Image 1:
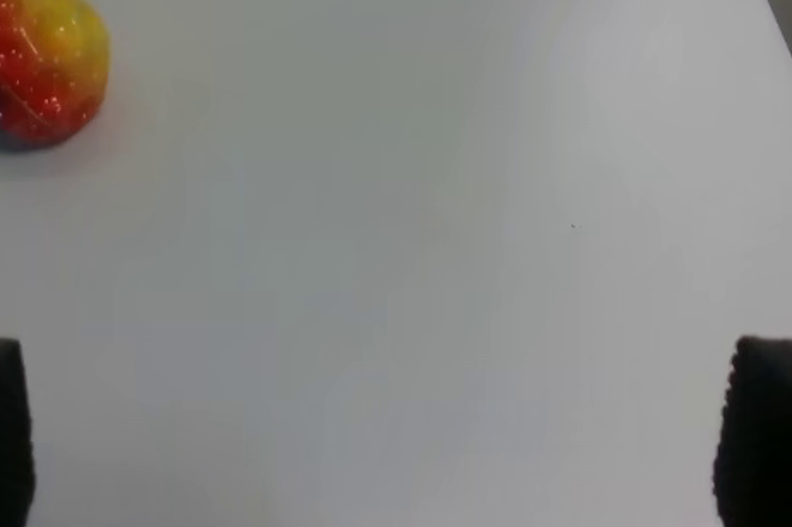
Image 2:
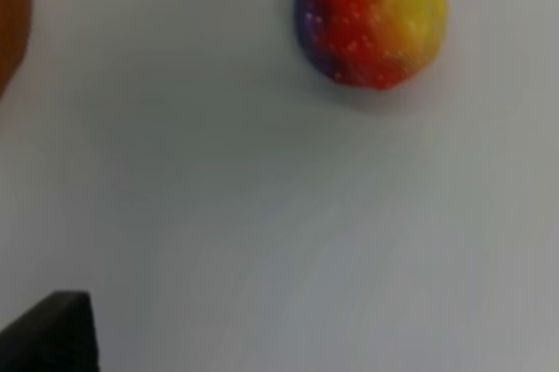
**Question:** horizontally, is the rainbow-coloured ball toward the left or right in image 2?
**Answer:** right

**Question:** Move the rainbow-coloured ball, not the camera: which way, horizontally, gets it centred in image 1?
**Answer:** right

